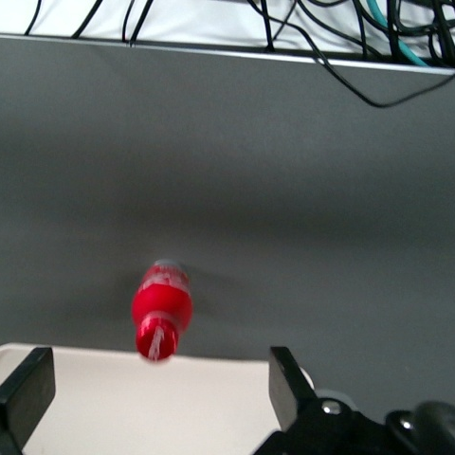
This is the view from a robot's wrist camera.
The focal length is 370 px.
<question>How far does the camera sit from the tray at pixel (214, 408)?
A) 262 millimetres
B) 689 millimetres
C) 425 millimetres</question>
<answer>C</answer>
<question>Say how far the tool tip is from the coke bottle.
A) 127 millimetres
B) 451 millimetres
C) 849 millimetres
D) 239 millimetres</question>
<answer>A</answer>
<question>left or right for the tray
A) left
B) right</question>
<answer>B</answer>
<question>In the camera's picture, would you move the gripper up or down to point at the tray?
A) up
B) down</question>
<answer>B</answer>
